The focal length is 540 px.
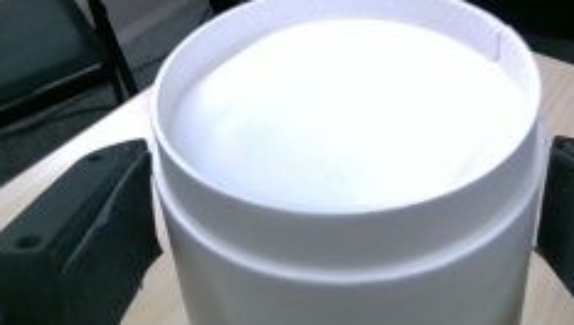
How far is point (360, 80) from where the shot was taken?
10.7cm

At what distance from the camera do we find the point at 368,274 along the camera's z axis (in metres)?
0.069

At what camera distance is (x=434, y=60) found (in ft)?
0.354

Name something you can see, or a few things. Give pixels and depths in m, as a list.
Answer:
- top cup (346,109): 0.103 m

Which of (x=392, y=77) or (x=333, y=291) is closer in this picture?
(x=333, y=291)

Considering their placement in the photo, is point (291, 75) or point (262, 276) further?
point (291, 75)

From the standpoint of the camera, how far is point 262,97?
10.7 centimetres

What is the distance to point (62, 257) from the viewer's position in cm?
6.9

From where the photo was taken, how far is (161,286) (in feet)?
1.170

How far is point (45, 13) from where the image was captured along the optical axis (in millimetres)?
1081

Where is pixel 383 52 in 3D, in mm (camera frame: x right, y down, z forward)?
(20, -23, 111)

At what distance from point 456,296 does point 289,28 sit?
6.7 centimetres

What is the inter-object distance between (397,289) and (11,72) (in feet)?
3.398

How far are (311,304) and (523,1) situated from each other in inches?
47.74

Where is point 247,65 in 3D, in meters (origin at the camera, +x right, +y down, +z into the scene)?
(-0.008, -0.020, 0.111)

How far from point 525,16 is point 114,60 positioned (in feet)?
2.839

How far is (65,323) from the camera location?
7.0cm
